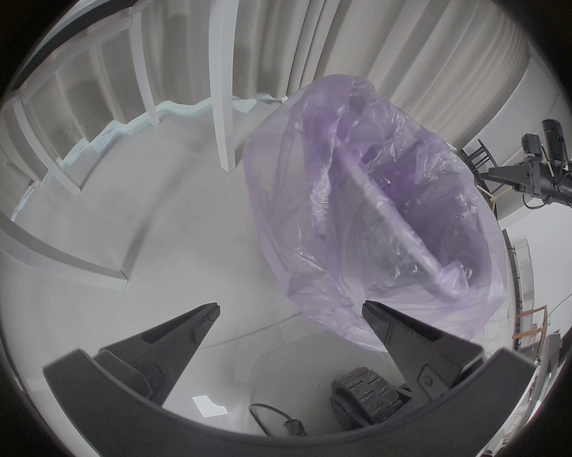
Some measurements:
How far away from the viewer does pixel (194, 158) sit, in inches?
13.2

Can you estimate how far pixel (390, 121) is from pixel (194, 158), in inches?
16.2

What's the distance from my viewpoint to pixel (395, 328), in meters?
0.054

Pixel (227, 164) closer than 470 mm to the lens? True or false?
True.

